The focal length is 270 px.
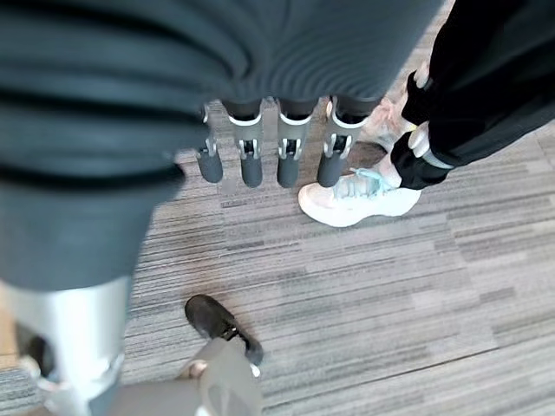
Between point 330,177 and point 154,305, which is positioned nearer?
point 330,177

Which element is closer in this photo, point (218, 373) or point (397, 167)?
point (218, 373)

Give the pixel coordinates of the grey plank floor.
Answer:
(364, 287)

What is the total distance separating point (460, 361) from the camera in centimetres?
55.0

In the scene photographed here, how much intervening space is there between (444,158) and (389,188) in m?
0.14

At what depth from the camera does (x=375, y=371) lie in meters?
0.54

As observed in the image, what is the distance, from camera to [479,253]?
62.5 cm

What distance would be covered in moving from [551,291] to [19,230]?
2.949 feet

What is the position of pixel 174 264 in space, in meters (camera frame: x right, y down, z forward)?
(-0.187, 0.091, 0.572)

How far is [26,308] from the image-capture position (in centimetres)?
6.3

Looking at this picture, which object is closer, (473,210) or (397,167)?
(397,167)

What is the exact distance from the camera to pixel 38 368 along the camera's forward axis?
70 millimetres

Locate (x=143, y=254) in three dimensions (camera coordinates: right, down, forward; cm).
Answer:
(-25.3, 6.9, 57.4)

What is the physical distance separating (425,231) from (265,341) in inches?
17.14

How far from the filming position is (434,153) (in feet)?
1.37

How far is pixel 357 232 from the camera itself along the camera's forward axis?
0.62m

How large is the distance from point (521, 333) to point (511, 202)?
12.12 inches

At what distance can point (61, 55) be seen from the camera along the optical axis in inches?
1.74
